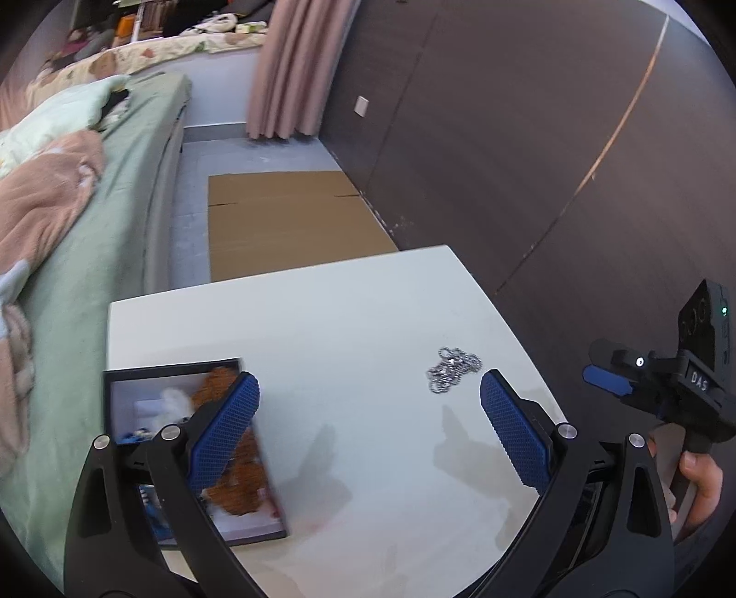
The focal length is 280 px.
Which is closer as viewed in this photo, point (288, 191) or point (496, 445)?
point (496, 445)

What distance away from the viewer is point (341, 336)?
0.887 ft

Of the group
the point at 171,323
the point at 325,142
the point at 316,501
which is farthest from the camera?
the point at 325,142

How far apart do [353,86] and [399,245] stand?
0.889 m

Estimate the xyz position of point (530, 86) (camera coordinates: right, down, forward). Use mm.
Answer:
(420, -541, 491)

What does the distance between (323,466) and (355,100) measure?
146.6 cm

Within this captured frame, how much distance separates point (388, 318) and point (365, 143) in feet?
3.695

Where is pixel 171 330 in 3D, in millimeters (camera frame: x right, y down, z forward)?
(-181, 32, 213)

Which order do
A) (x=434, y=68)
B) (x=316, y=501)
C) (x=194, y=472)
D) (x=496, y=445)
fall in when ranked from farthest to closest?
(x=434, y=68)
(x=496, y=445)
(x=316, y=501)
(x=194, y=472)

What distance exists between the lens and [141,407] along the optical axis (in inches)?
6.26

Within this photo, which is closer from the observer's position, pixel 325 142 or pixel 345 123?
pixel 345 123

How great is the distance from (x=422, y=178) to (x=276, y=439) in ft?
3.067

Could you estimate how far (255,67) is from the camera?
3.478ft

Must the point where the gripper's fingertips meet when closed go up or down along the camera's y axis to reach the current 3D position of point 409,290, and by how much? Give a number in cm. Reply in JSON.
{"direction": "up", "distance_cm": 4.1}

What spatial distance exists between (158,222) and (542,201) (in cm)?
93.2

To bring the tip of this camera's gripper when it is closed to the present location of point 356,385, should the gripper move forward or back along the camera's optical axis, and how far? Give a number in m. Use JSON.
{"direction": "forward", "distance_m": 0.113}

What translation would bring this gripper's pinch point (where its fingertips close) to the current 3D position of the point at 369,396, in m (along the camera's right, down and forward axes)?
(0.001, 0.055, 0.110)

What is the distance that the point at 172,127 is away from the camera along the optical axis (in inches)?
26.18

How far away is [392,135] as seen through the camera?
1002mm

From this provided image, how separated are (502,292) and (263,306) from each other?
67.0 cm

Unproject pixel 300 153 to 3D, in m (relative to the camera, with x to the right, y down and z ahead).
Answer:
(-0.382, -0.792, 1.412)

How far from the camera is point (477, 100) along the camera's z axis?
2.117ft

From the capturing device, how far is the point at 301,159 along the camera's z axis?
137.7 cm

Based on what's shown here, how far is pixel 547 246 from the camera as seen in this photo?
0.590 metres

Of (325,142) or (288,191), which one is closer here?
(288,191)

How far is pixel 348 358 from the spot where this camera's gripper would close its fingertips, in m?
0.132

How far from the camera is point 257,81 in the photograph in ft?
3.419
